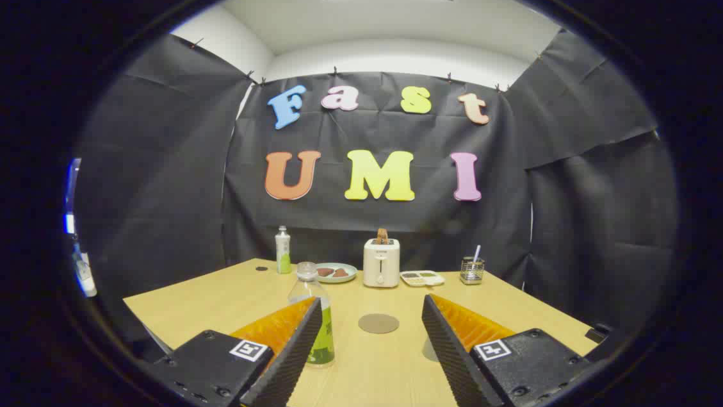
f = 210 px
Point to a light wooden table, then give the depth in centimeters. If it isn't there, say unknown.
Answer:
(228, 300), 41.2 cm
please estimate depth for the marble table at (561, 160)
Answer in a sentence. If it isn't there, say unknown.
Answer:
unknown
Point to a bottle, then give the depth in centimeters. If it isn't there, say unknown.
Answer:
(324, 340), 21.6 cm
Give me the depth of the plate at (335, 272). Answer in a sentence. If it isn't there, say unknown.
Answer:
In camera coordinates, the plate at (335, 272) has a depth of 75.7 cm.
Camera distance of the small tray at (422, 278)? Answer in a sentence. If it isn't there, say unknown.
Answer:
In this image, the depth of the small tray at (422, 278) is roughly 68.6 cm.
